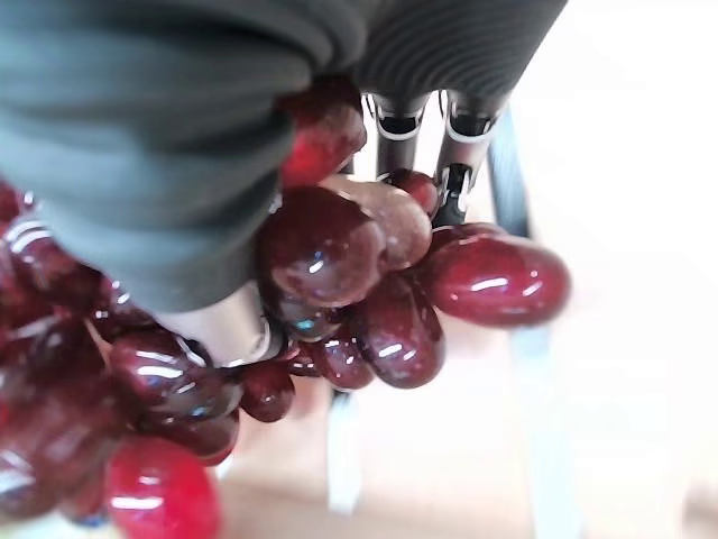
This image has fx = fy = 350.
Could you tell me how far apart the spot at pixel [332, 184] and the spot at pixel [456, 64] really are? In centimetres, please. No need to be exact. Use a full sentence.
The 3D distance between the spot at pixel [332, 184] and the spot at pixel [456, 64] comes to 4 centimetres.
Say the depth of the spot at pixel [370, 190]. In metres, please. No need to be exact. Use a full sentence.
The camera is separated from the spot at pixel [370, 190] by 0.10 metres.
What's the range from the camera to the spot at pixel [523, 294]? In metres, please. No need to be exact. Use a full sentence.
From the lens, the spot at pixel [523, 294] is about 0.10 metres away.
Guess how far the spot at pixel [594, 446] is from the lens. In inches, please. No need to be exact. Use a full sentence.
The range from the camera to the spot at pixel [594, 446] is 5 inches.
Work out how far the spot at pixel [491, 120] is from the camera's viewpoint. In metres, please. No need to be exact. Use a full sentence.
From the viewpoint of this photo, the spot at pixel [491, 120] is 0.10 metres away.
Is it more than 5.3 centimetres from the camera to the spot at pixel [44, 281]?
Yes
